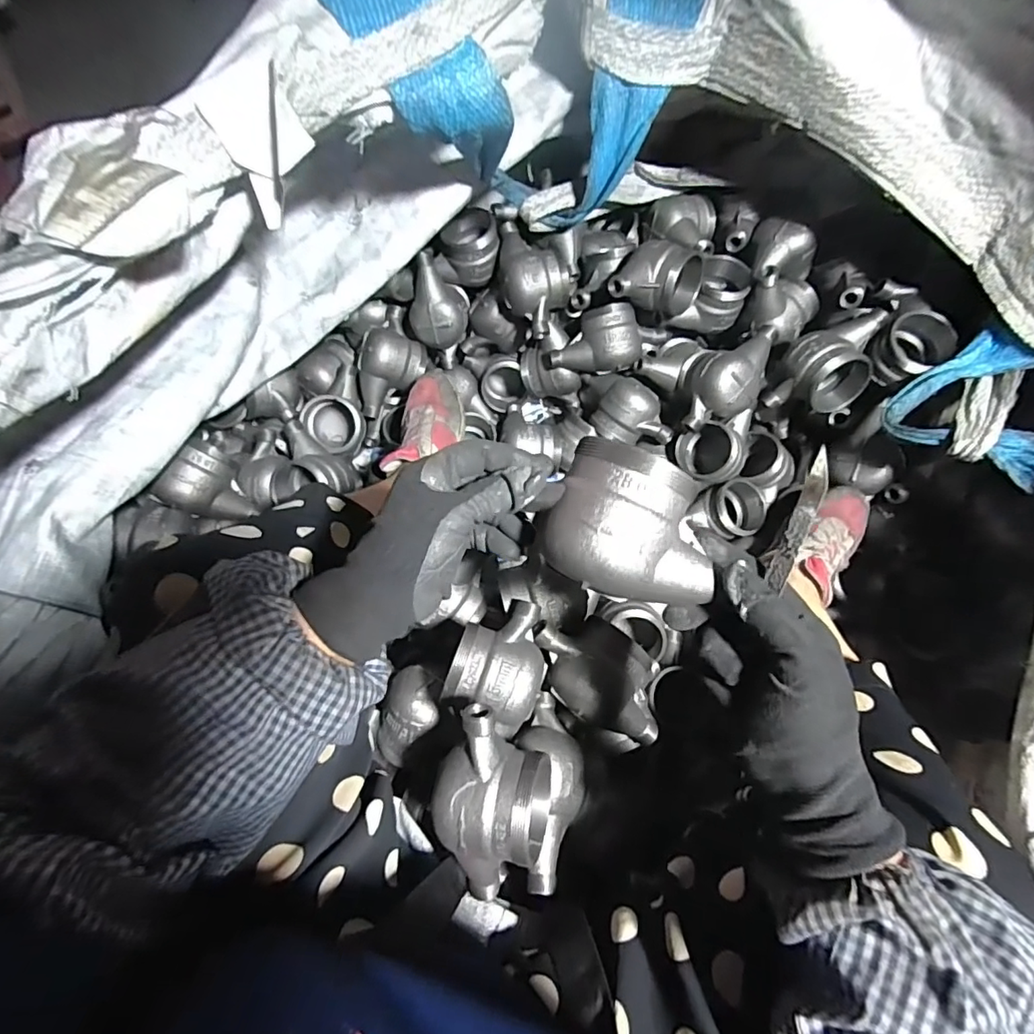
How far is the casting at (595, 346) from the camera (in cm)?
76.5
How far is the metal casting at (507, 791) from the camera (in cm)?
42.1
